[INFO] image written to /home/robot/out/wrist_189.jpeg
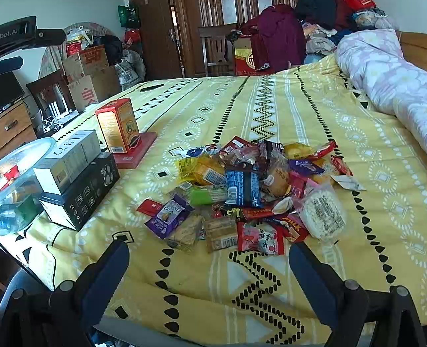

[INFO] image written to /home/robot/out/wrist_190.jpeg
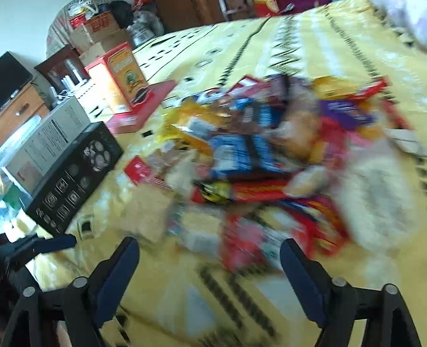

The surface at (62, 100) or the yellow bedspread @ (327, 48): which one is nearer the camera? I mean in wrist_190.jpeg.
yellow bedspread @ (327, 48)
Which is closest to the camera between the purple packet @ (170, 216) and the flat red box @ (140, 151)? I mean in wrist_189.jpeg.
purple packet
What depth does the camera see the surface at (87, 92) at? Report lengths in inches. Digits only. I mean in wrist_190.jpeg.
29.1
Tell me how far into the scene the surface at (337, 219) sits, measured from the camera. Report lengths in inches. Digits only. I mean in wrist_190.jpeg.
5.6
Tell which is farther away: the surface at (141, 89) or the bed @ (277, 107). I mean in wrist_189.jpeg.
surface at (141, 89)
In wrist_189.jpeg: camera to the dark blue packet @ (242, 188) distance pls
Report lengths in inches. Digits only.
11.9
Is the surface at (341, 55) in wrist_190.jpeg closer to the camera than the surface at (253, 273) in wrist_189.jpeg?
no
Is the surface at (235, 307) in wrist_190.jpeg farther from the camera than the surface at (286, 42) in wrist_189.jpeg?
no
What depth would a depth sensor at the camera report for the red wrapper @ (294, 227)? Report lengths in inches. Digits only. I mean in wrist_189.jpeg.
11.0
